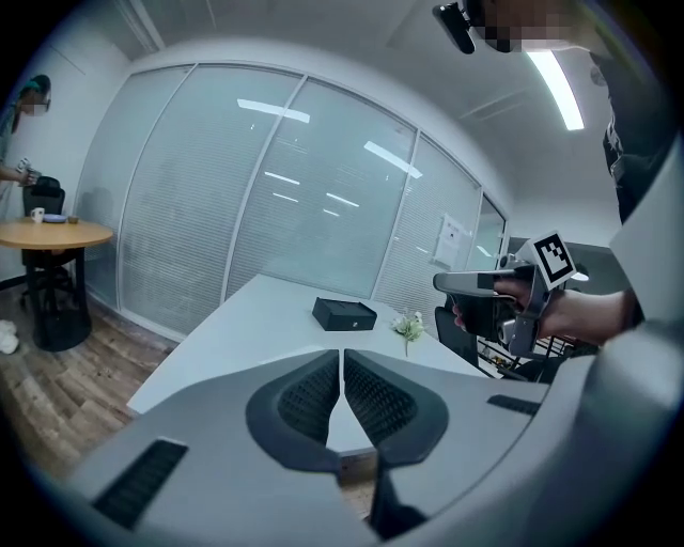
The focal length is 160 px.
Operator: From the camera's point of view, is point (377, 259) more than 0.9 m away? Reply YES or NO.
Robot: YES
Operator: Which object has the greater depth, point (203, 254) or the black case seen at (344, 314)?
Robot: point (203, 254)
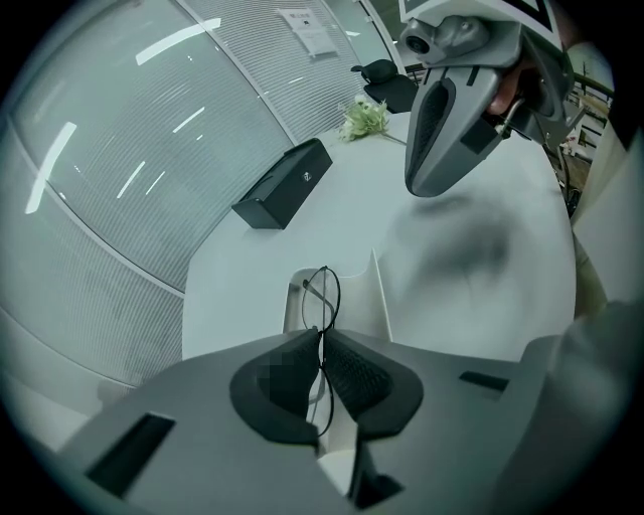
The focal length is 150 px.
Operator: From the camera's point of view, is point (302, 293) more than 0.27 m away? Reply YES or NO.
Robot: NO
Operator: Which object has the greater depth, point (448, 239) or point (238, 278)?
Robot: point (238, 278)
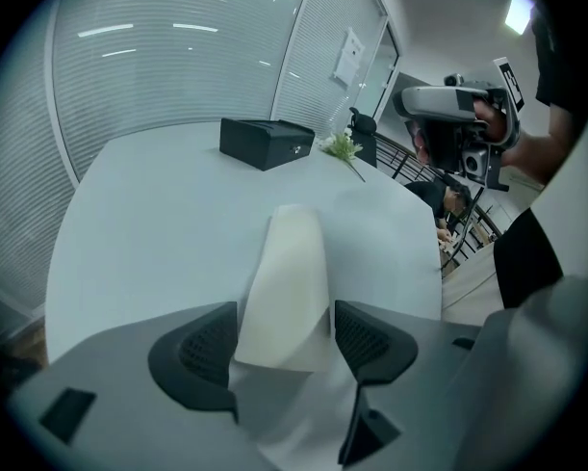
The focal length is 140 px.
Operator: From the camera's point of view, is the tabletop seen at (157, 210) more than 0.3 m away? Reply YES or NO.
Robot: NO
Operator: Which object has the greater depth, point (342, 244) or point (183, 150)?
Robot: point (183, 150)
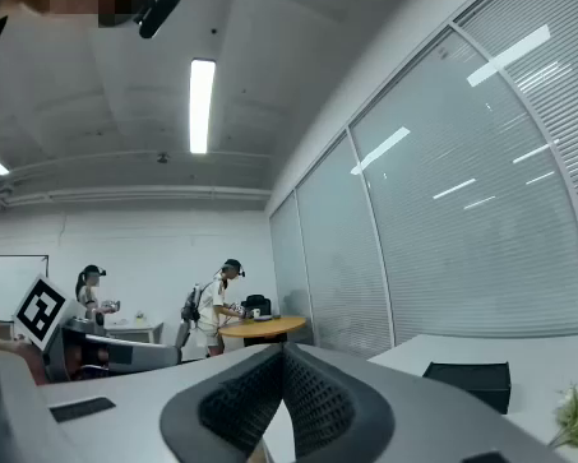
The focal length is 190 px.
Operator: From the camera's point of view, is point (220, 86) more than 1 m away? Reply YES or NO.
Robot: YES
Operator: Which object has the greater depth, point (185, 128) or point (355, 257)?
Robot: point (185, 128)
